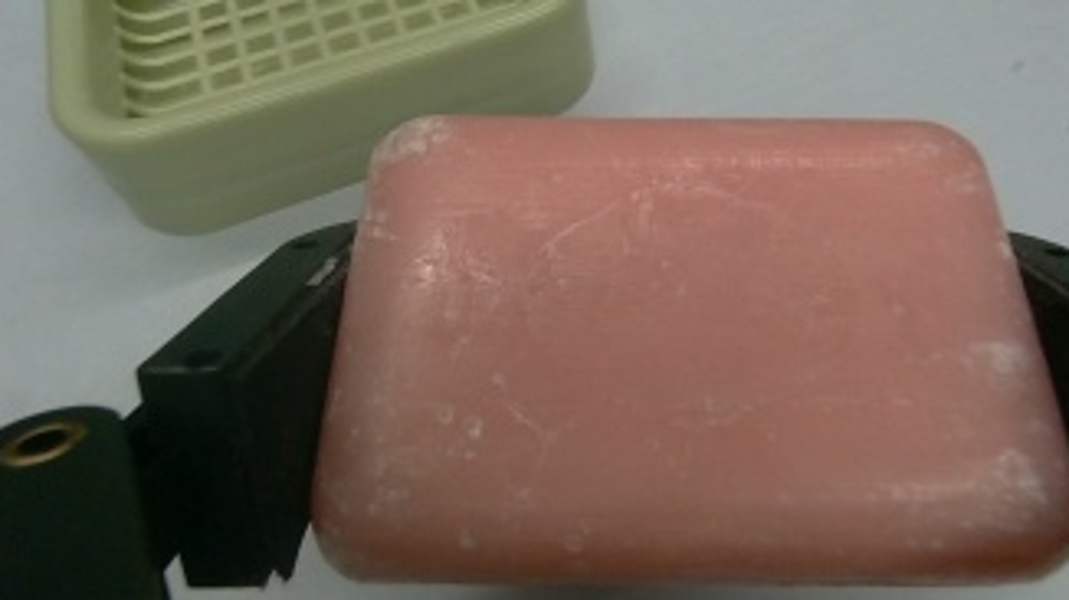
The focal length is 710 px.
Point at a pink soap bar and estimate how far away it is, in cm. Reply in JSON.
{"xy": [690, 372], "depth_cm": 6.5}
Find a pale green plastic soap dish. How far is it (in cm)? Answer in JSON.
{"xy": [309, 1], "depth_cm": 18.6}
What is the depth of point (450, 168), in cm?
7.5
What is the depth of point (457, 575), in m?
0.062
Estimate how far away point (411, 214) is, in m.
0.073
